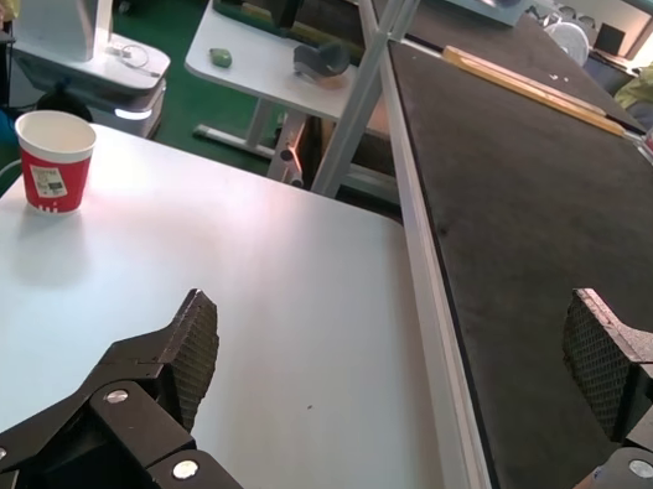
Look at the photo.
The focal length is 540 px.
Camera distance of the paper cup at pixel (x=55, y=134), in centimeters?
61.8
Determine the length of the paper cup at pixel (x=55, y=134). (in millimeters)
119
